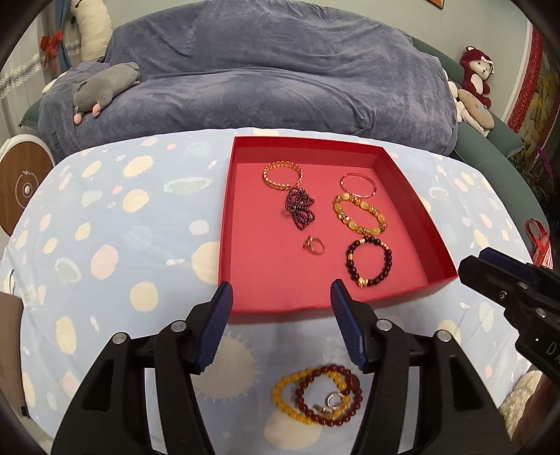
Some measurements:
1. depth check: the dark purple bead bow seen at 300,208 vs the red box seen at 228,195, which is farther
The dark purple bead bow.
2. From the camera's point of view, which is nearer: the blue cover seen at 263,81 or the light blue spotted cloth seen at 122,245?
The light blue spotted cloth.
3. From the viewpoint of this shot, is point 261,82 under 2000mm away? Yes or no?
Yes.
